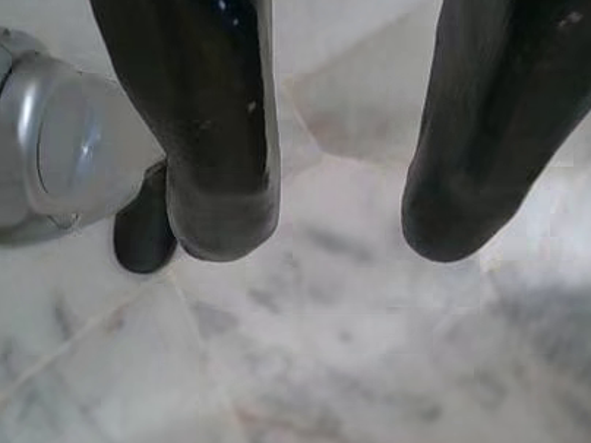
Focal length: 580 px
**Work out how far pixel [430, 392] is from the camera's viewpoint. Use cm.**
about 61.8 cm

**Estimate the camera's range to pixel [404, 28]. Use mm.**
about 625 mm

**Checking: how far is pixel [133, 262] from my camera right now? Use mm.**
about 597 mm

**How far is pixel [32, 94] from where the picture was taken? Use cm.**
about 25.8 cm

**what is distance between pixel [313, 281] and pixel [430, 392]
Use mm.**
about 175 mm

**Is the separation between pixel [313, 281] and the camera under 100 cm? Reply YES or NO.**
YES

